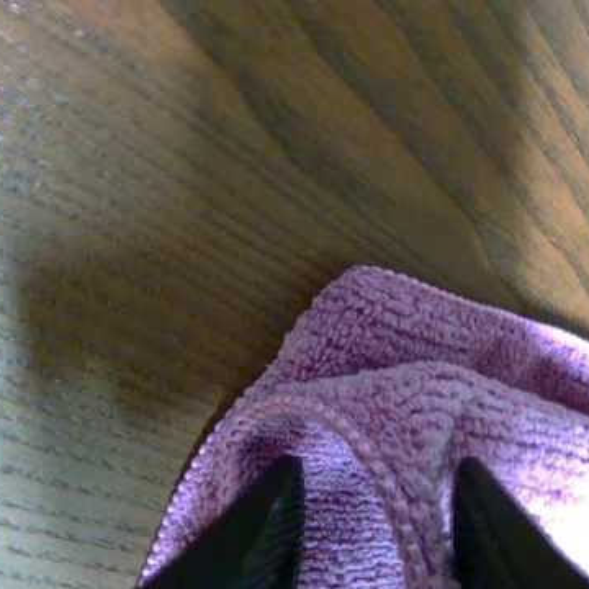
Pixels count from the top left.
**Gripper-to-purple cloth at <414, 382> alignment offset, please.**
Right 0.3 inches, then up 0.5 inches

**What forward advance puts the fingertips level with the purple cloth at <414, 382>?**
0.6 inches

